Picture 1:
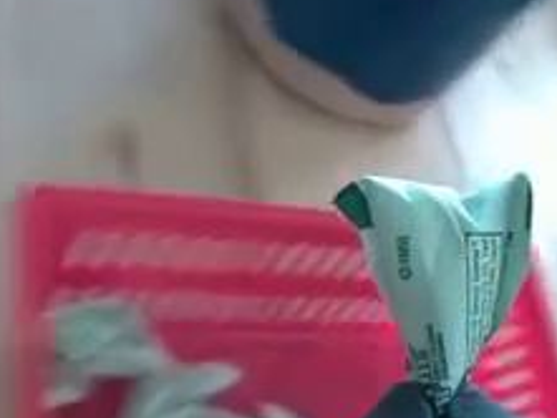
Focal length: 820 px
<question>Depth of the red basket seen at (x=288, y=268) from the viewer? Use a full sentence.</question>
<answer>The depth of the red basket seen at (x=288, y=268) is 22.9 centimetres.</answer>
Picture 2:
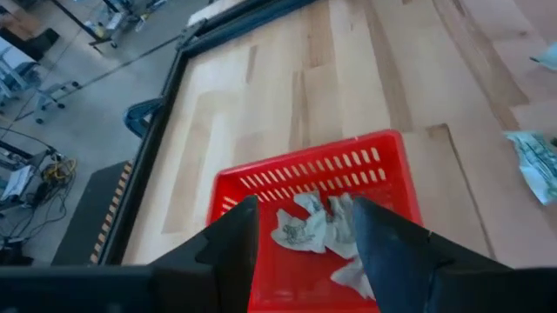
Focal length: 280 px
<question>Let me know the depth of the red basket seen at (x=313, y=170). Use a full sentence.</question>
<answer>The estimated depth of the red basket seen at (x=313, y=170) from the camera is 22.4 centimetres.</answer>
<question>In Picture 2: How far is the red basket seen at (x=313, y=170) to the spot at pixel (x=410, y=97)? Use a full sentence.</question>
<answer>A straight line from the red basket seen at (x=313, y=170) to the spot at pixel (x=410, y=97) would be 12.1 centimetres long.</answer>
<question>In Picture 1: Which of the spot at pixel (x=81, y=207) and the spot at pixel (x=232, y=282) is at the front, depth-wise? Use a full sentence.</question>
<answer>Of the two, the spot at pixel (x=81, y=207) and the spot at pixel (x=232, y=282), the one nearest the camera is the spot at pixel (x=81, y=207).</answer>
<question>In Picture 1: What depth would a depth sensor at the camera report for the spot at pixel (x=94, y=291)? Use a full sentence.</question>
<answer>The image puts the spot at pixel (x=94, y=291) at a depth of 21.4 centimetres.</answer>
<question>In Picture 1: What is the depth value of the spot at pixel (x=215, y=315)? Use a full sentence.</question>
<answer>The depth of the spot at pixel (x=215, y=315) is 23.9 centimetres.</answer>
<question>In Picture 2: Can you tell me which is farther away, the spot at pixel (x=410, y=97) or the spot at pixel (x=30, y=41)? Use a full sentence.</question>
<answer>Of the pair the spot at pixel (x=410, y=97) and the spot at pixel (x=30, y=41), the one farther out is the spot at pixel (x=30, y=41).</answer>
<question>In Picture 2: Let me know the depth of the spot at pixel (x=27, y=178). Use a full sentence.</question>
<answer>In camera coordinates, the spot at pixel (x=27, y=178) has a depth of 239.4 centimetres.</answer>
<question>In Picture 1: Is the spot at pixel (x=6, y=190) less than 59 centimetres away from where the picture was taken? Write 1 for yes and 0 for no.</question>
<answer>1</answer>
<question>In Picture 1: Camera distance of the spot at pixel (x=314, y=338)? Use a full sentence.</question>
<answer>The image puts the spot at pixel (x=314, y=338) at a depth of 26.0 centimetres.</answer>
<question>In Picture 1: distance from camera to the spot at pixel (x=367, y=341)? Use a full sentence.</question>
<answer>The camera is separated from the spot at pixel (x=367, y=341) by 26.9 centimetres.</answer>
